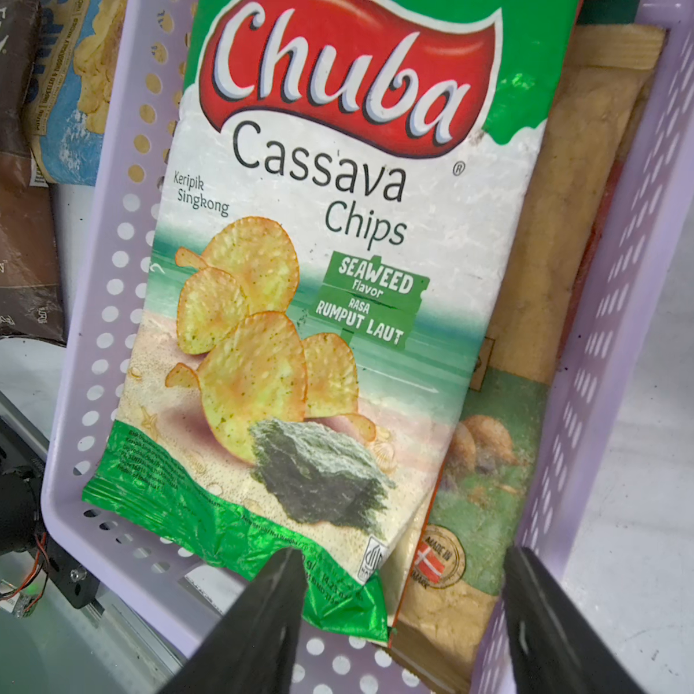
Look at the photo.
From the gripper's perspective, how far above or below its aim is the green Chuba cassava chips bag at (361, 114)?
About 9.6 centimetres up.
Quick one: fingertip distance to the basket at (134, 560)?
Estimated at 18.4 centimetres.
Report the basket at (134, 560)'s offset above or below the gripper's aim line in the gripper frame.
The gripper should go 9.5 centimetres down.
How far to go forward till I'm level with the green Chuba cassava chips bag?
11.6 centimetres in the pointing direction.
